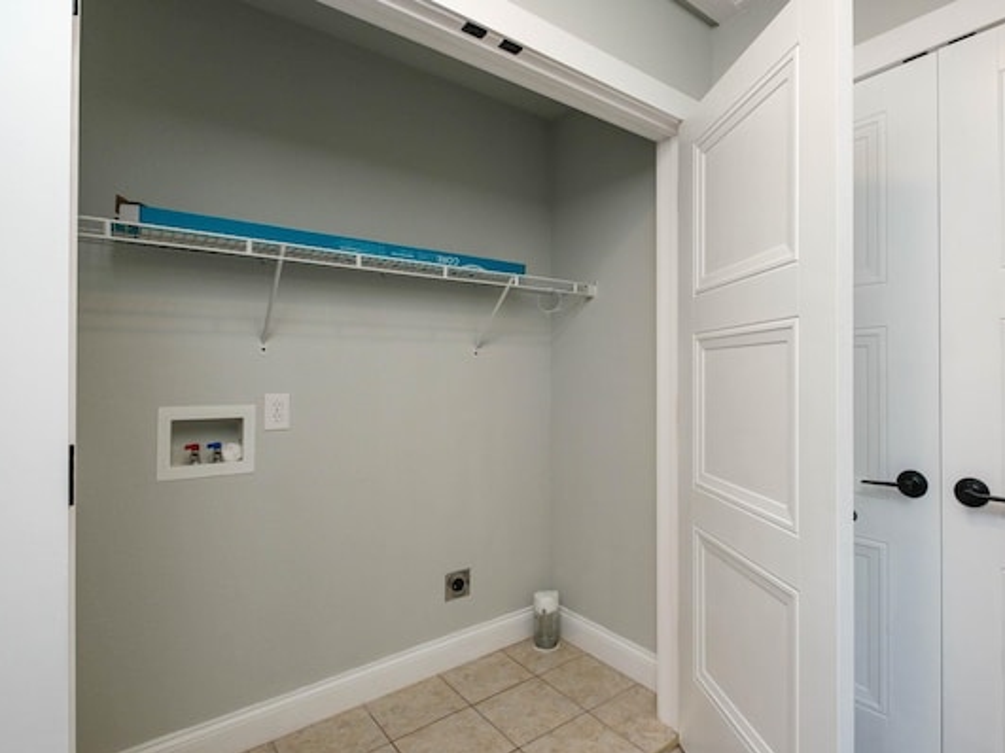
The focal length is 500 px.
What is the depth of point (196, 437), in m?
1.607
